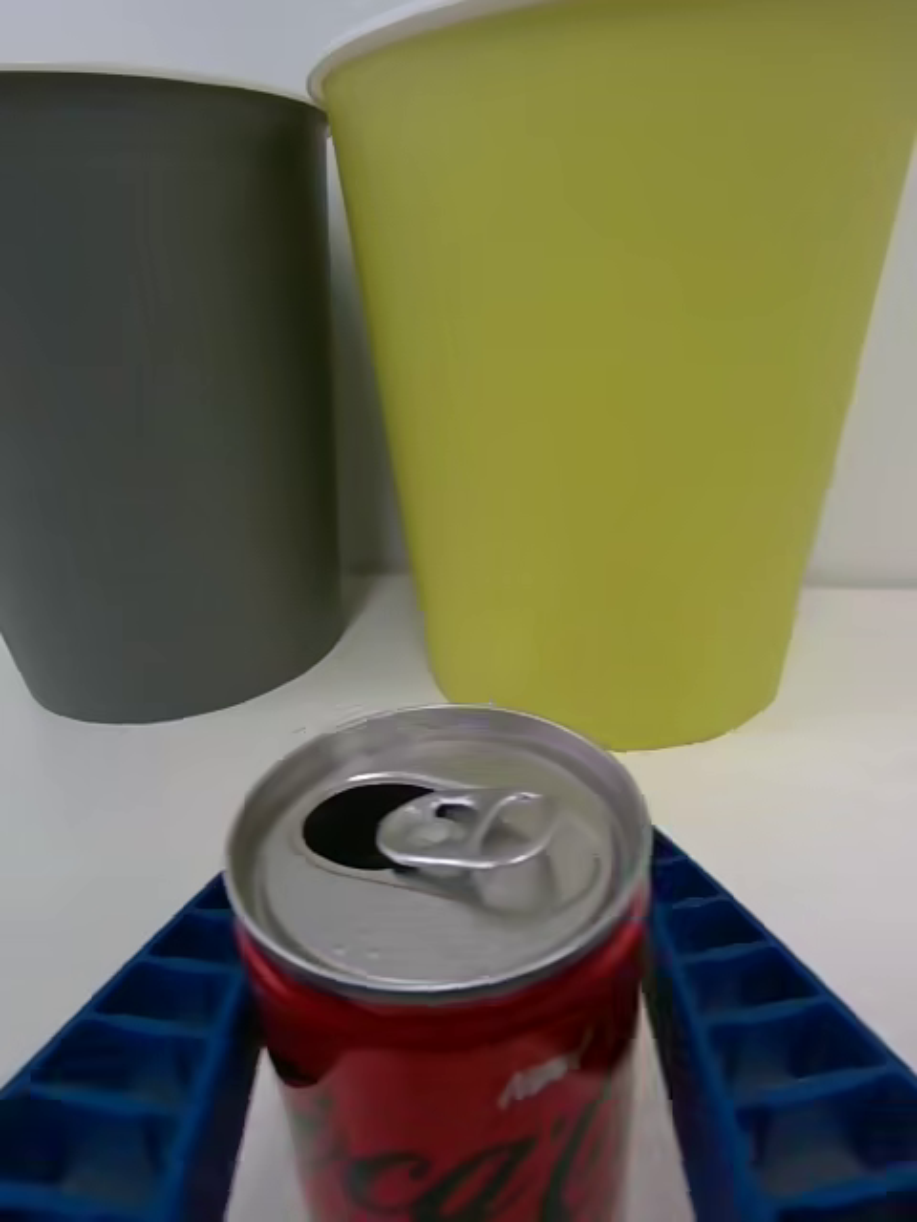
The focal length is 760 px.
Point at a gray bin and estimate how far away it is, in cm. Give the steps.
Position in the image: (167, 447)
Opposite edges: (170, 81), (170, 716)
Size in pixels = 716 - 81 = 635 px
True size: about 22.7 cm
Distance = focal length * true size / size in pixels = 760 * 22.7 / 635 = 27.2 cm
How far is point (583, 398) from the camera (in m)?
0.218
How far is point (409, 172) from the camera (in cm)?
20.9
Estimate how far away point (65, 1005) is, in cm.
19.0
